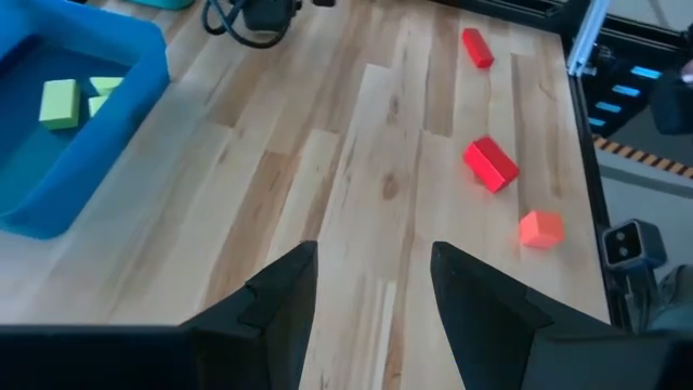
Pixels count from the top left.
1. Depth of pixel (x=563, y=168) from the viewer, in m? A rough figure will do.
0.46
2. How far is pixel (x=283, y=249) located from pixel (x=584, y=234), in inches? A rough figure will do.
14
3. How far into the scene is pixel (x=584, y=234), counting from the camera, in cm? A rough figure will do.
41
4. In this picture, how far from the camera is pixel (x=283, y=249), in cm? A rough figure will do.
35
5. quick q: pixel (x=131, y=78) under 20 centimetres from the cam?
no
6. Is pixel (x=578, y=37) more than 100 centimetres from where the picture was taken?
no
